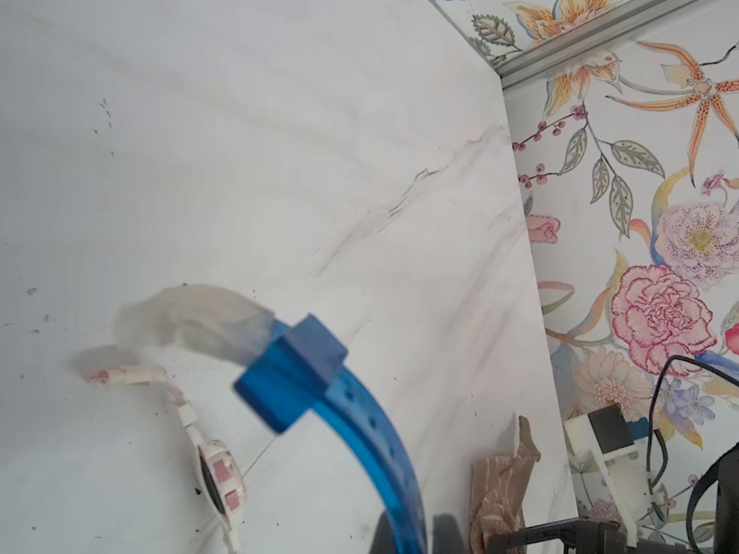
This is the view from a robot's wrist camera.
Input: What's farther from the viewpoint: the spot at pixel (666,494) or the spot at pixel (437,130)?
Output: spot at pixel (666,494)
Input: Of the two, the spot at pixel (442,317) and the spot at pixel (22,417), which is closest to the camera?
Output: spot at pixel (22,417)
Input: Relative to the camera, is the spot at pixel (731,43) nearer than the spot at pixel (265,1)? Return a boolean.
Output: false
